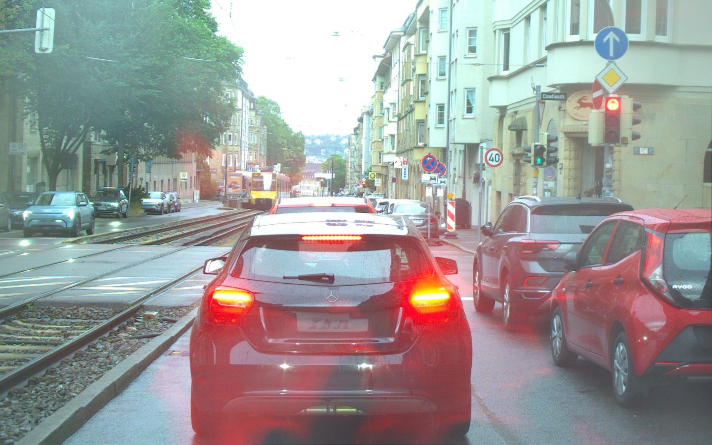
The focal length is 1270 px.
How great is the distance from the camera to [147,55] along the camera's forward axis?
59224mm

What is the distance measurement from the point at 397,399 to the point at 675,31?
28733 millimetres

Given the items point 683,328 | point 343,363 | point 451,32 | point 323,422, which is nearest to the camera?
point 343,363

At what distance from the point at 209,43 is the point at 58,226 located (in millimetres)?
32682

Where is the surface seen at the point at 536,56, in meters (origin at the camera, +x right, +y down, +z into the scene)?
(6.44, -5.62, 44.66)

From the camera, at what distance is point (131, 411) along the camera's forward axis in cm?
922

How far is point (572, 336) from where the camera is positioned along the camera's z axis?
37.8ft

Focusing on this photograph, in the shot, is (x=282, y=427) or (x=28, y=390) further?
(x=28, y=390)

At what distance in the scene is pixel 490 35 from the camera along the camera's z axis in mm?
56734

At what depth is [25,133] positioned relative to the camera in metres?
67.4

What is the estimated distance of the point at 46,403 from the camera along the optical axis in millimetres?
9469

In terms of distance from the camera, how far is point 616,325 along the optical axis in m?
9.71

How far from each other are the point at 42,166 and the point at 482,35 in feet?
88.4

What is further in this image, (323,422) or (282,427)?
(323,422)

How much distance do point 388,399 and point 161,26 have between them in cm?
5454

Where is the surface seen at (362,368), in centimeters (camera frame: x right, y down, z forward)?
(5, 89, 756)

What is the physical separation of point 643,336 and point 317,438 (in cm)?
272

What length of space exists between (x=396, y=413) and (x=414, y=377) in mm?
238

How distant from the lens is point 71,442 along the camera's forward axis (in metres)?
7.77

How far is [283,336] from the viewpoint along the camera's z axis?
7568 millimetres

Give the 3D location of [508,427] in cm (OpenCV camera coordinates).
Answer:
(103, 138, 844)

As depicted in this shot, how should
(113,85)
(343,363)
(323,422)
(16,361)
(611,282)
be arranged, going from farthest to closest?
1. (113,85)
2. (16,361)
3. (611,282)
4. (323,422)
5. (343,363)

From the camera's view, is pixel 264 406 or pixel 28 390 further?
pixel 28 390
